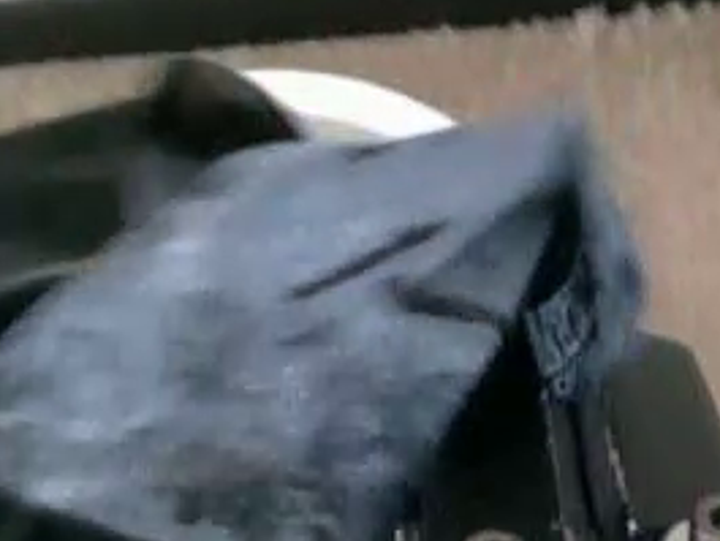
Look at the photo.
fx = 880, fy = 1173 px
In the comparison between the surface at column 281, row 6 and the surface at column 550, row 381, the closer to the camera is the surface at column 550, row 381.
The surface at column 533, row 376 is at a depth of 11.2 cm.
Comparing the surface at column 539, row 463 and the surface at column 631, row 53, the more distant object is the surface at column 631, row 53.
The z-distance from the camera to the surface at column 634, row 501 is 9.3 cm.
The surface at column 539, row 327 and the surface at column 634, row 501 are 2.5 cm apart.
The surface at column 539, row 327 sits 11.3 cm from the camera.
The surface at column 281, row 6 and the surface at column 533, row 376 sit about 53.6 cm from each other.
